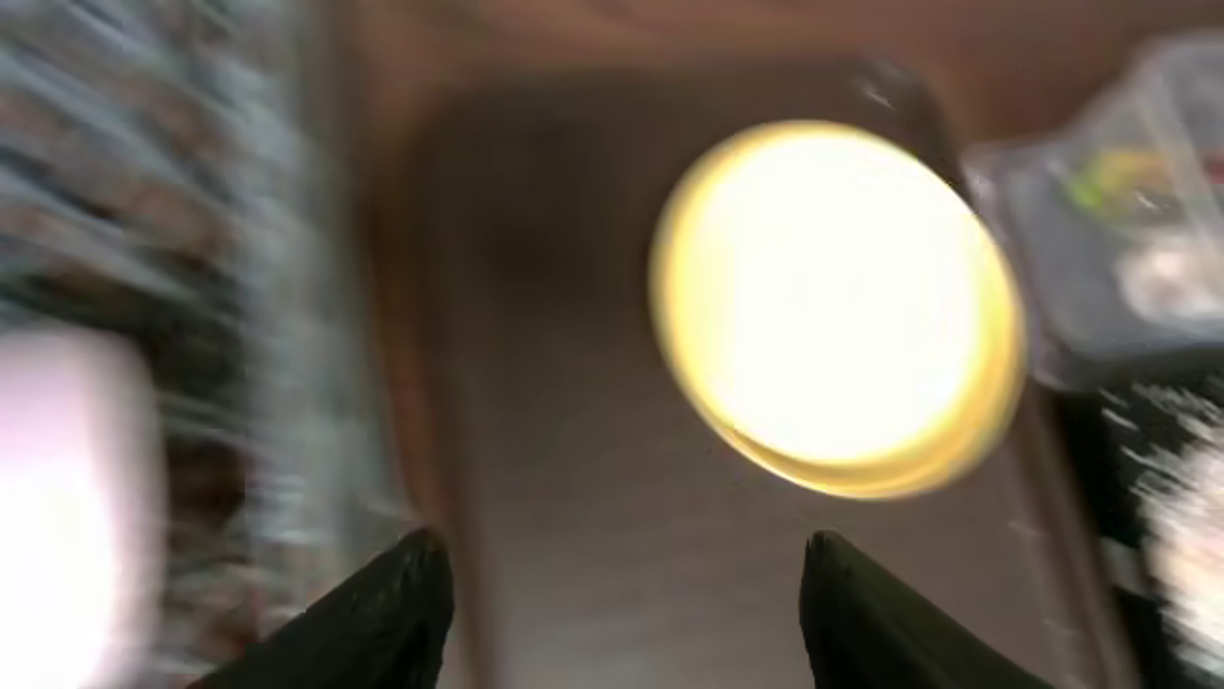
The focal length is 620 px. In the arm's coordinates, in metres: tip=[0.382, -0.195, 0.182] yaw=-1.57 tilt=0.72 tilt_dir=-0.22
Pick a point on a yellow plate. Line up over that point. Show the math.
Yellow plate: pixel (834, 305)
Spot straight below the gripper: (535, 521)
Gap right in the picture ≈ 0.147 m
Gap up in the picture ≈ 0.107 m
Picture right, in the arm's axes = (cos(yaw), sin(yaw)) = (cos(-1.57), sin(-1.57)) = (0.001, -1.000)
Picture up, in the arm's axes = (-sin(yaw), cos(yaw)) = (1.000, 0.001)
Move = gap right × picture right + gap up × picture up = 0.147 × (0.001, -1.000) + 0.107 × (1.000, 0.001) = (0.107, -0.147) m
New position = tip + move = (0.382, -0.195) + (0.107, -0.147) = (0.489, -0.342) m
Distance to move = √(0.107² + (-0.147)²) = 0.182 m
Already lined up (within 0.02 m)? 0.182 ≥ 0.02, so no
